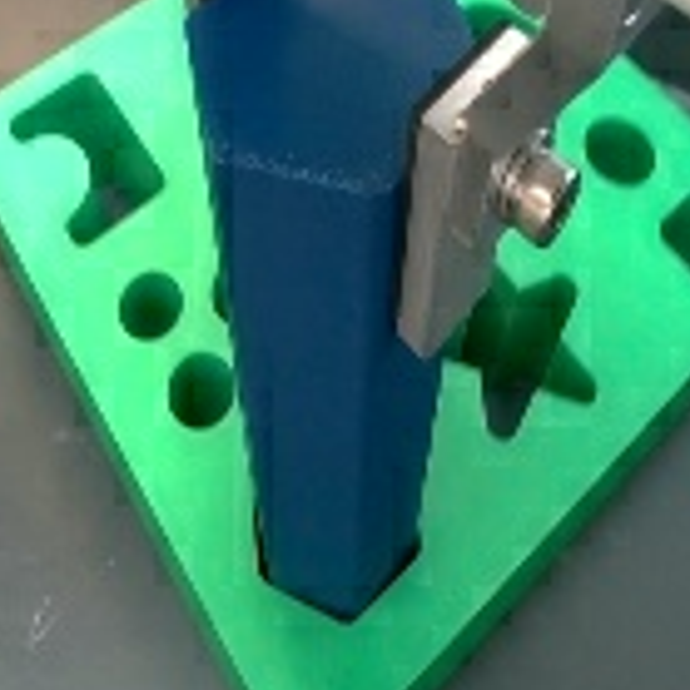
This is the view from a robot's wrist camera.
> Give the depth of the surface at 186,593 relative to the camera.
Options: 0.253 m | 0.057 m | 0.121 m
0.253 m
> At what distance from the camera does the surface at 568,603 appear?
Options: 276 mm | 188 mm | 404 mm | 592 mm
276 mm
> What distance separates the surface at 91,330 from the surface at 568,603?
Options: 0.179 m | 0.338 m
0.179 m
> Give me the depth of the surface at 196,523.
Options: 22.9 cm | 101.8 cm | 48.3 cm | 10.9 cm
22.9 cm
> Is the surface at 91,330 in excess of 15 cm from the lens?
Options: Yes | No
Yes
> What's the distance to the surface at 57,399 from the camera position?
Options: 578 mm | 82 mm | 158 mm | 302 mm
302 mm
